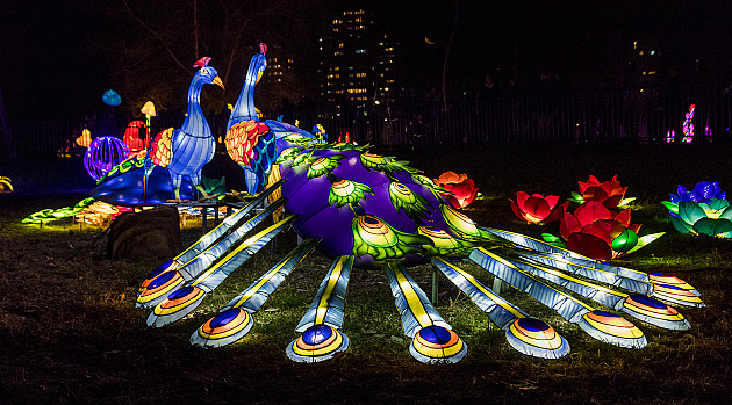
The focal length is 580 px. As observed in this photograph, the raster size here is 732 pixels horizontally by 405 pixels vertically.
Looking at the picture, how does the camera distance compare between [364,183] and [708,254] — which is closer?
[364,183]

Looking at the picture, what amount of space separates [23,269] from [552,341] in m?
5.45

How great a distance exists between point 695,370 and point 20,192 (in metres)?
18.5

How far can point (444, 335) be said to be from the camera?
295cm

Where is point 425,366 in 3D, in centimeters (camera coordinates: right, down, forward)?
(32, 88, 310)

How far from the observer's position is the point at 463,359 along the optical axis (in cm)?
324

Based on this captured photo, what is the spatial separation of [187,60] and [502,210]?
590 inches

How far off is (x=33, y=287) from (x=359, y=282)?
297 centimetres

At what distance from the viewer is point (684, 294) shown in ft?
12.3

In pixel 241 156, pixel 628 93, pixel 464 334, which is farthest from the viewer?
pixel 628 93

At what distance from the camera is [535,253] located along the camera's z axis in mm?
3953

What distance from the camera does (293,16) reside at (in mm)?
19469

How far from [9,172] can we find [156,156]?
15.7 metres

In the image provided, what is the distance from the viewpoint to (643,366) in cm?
307

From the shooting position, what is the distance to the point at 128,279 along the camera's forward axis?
5.47 m

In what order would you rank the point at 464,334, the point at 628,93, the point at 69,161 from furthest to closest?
the point at 69,161 > the point at 628,93 > the point at 464,334

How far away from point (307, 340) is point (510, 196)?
26.5 ft

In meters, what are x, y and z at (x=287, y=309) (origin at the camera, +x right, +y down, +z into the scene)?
(-0.60, 0.81, 4.38)

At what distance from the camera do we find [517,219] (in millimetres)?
8141

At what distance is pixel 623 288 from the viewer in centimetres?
370

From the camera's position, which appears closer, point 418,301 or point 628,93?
point 418,301

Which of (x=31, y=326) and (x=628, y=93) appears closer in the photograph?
(x=31, y=326)

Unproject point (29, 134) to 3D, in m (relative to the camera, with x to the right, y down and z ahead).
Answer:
(-12.46, -2.54, 21.30)
